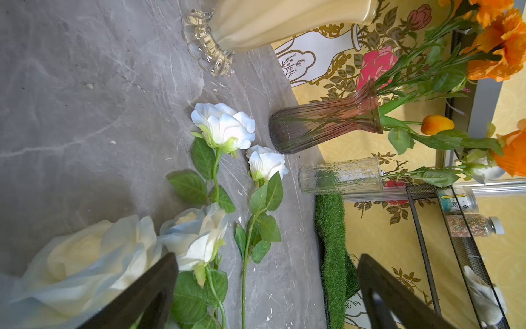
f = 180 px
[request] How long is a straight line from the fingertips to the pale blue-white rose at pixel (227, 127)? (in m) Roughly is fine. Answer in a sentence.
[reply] The gap between the jaw tips and the pale blue-white rose at pixel (227, 127) is about 0.17 m.
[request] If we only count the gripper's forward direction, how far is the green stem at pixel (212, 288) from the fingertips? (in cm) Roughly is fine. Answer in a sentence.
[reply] The along-axis distance from the fingertips to the green stem at pixel (212, 288) works out to 6 cm.
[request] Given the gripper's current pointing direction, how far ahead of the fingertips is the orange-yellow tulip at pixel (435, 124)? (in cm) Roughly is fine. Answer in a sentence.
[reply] Depth-wise, along the approach, the orange-yellow tulip at pixel (435, 124) lies in front of the fingers by 25 cm.
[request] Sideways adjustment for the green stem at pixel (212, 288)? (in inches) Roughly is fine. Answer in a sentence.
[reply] To be in line with the green stem at pixel (212, 288), the fingertips should slide 2 in to the left.
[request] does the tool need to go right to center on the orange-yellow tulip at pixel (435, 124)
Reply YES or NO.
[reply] YES
